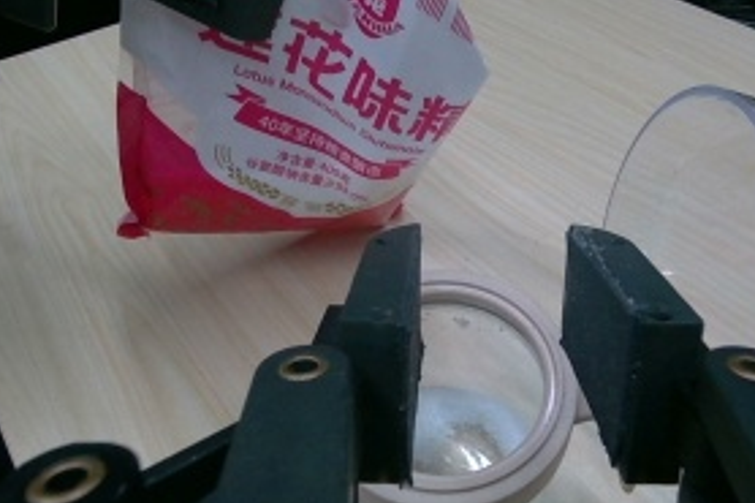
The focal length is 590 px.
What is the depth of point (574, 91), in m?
0.45
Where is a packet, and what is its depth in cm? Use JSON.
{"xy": [283, 131], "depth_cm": 23.9}
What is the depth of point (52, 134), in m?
0.41
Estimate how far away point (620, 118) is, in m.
0.42
